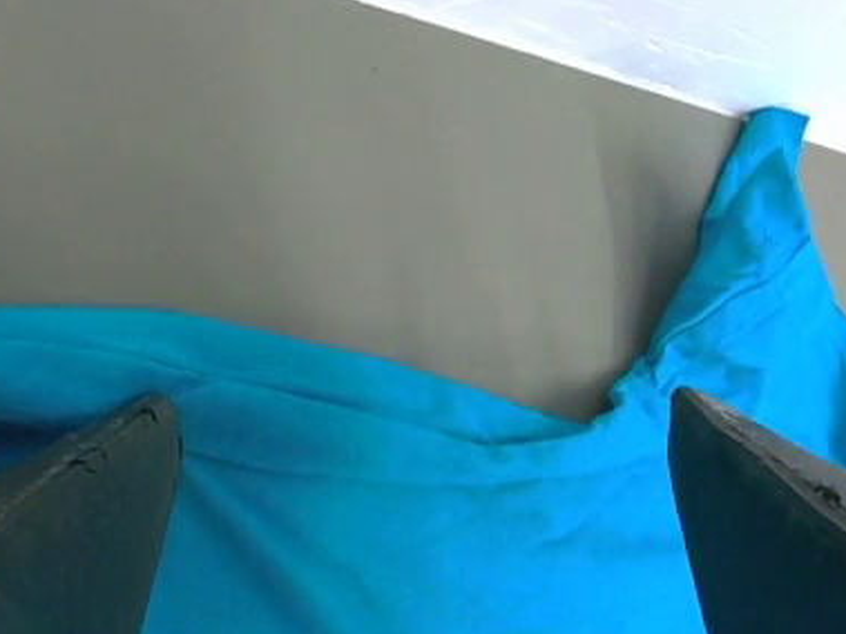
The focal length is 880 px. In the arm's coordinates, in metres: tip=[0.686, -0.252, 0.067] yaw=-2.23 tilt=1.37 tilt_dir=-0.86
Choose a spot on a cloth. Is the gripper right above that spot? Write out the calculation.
Cloth: at (427, 621)
Spot straight below the gripper: (308, 447)
Error right in the picture ≈ 0.032 m
Error up in the picture ≈ -0.031 m
Picture right, in the arm's axes = (cos(yaw), sin(yaw)) = (cos(-2.23), sin(-2.23)) = (-0.612, -0.790)
Picture up, in the arm's axes = (-sin(yaw), cos(yaw)) = (0.790, -0.612)
Move = error right × picture right + error up × picture up = 0.032 × (-0.612, -0.790) + (-0.031) × (0.790, -0.612) = (-0.044, -0.006) m
Goal = tip + move = (0.686, -0.252) + (-0.044, -0.006) = (0.642, -0.258) m
Distance to move = √((-0.044)² + (-0.006)²) = 0.044 m
Lined up (within 0.02 m)? 0.044 ≥ 0.02, so no
